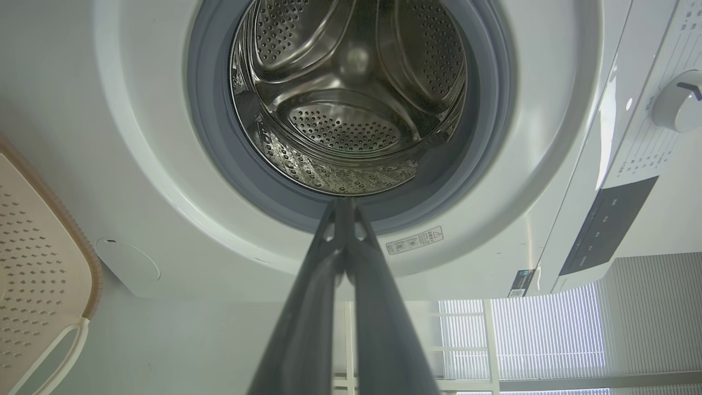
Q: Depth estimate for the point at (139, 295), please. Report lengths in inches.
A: Approximately 20.2 inches.
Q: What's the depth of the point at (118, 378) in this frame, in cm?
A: The depth is 49.2 centimetres.
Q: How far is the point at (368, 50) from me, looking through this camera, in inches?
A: Depth: 23.6 inches.
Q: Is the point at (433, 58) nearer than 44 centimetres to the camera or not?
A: No.
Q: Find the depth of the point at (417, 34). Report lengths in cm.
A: 56.8 centimetres, roughly.
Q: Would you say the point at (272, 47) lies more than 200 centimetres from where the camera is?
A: No.
